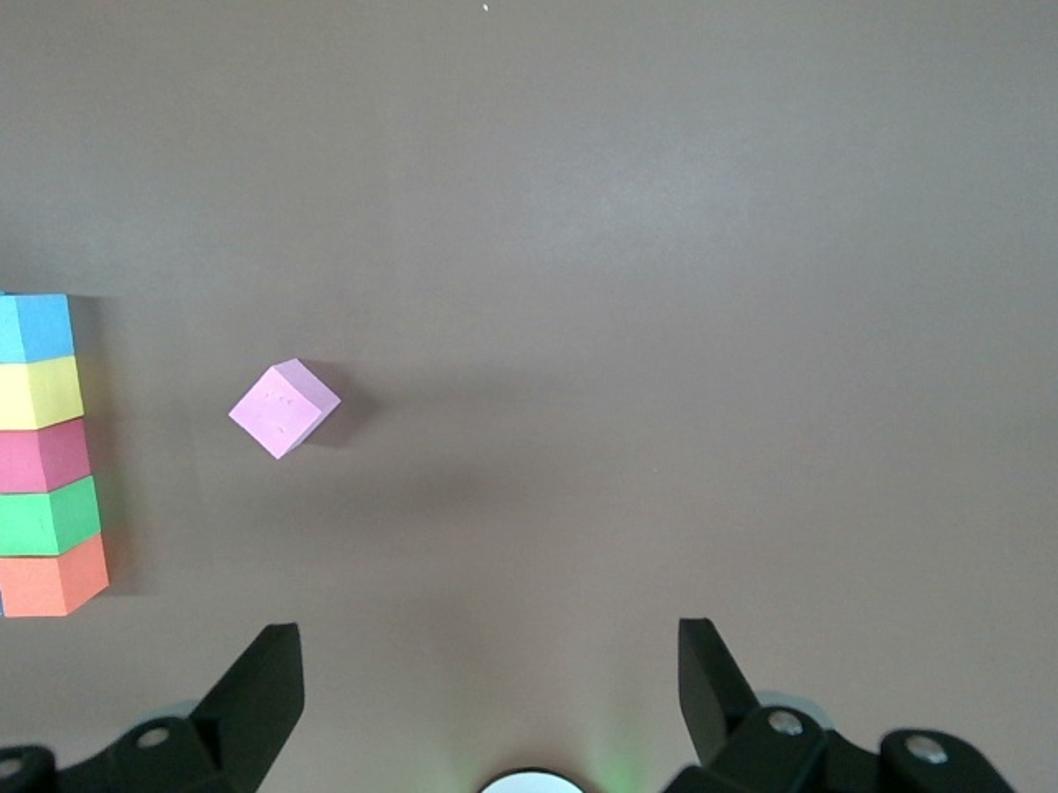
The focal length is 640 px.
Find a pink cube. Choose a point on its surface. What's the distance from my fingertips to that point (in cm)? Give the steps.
Where the fingertips would meet: pixel (490, 631), depth ≈ 16.4 cm
Pink cube: pixel (283, 410), depth ≈ 56.8 cm
Ahead = object depth − fingertip depth = 56.8 − 16.4 = 40.4 cm
Right of the fingertips ≈ -21.1 cm
Down from the fingertips ≈ -5.0 cm
Straight-line distance = √(ahead² + right² + down²) = √(40.4² + (-21.1)² + (-5.0)²) = 45.9 cm
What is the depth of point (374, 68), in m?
0.570
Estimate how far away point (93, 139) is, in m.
0.583
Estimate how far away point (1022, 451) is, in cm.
62.7
